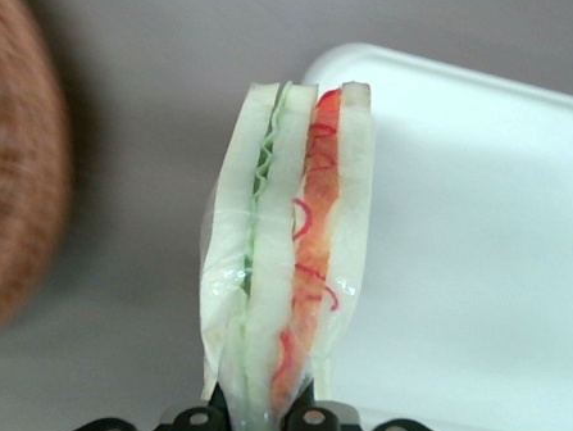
Prompt: Estimate the camera's range to pixel 410,355. (in meters) Answer in a sentence.
Response: Pixel 410,355 appears at a camera distance of 0.350 m.

Prompt: What is the depth value of the sandwich at 287,278? (in meters) Answer in a sentence.
Response: The camera sees the sandwich at 287,278 at a depth of 0.138 m.

Prompt: Out of pixel 290,17 and pixel 123,271, which one is the farther away? Answer in a sentence.
Response: Of pixel 290,17 and pixel 123,271, the one with the larger depth is pixel 123,271.

Prompt: Checking: how far is pixel 299,150 from my camera right now? (in meters) Answer in a sentence.
Response: The camera's distance to pixel 299,150 comes out to 0.161 m.

Prompt: Which has the larger distance to the camera, pixel 503,162 or pixel 560,375? Answer in a sentence.
Response: Depth comparison of pixel 503,162 and pixel 560,375: the farther is pixel 560,375.

Prompt: From this vantage point, how far off is pixel 385,358? (in meters) Answer in a sentence.
Response: The camera sees pixel 385,358 at a depth of 0.351 m.

